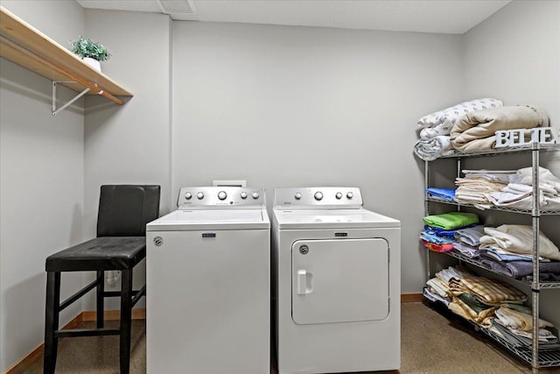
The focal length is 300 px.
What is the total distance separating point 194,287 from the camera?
63.7 inches

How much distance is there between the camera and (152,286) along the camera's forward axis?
1603mm

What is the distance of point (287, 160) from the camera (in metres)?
2.55

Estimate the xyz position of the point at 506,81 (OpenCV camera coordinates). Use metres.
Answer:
(1.70, -0.79, 2.27)

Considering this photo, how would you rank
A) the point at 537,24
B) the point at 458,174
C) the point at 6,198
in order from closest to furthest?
the point at 6,198, the point at 537,24, the point at 458,174

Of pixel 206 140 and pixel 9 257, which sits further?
pixel 206 140

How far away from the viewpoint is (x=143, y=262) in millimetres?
2385

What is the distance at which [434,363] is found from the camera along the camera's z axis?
1807 mm

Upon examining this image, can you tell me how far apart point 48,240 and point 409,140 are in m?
2.82

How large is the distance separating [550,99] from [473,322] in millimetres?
1550

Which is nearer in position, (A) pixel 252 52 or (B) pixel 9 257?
(B) pixel 9 257

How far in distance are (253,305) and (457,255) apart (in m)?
1.60

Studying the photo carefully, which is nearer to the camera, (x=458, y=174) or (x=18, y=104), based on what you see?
(x=18, y=104)

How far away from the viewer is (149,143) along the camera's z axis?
2352 millimetres

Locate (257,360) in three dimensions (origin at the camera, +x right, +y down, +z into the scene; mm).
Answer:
(-122, 947, 1654)

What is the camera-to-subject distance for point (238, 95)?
2510 mm

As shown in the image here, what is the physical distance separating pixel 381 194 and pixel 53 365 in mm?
2480

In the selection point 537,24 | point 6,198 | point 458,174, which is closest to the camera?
point 6,198

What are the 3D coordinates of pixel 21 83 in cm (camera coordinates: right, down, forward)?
(-144, -57, 168)

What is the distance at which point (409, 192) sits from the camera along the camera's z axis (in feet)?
8.79

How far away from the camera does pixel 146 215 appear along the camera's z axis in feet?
6.91

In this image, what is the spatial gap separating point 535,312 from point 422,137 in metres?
1.43

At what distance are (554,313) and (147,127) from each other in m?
3.07
